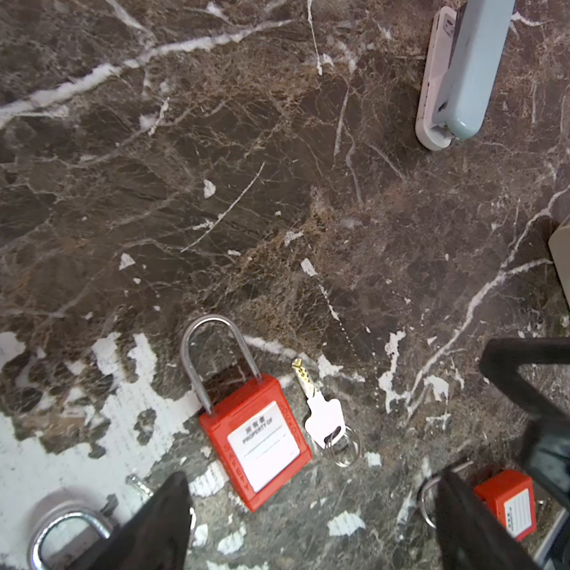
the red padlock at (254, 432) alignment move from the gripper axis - left: 25 mm / down: 47 mm
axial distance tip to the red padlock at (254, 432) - 63 mm
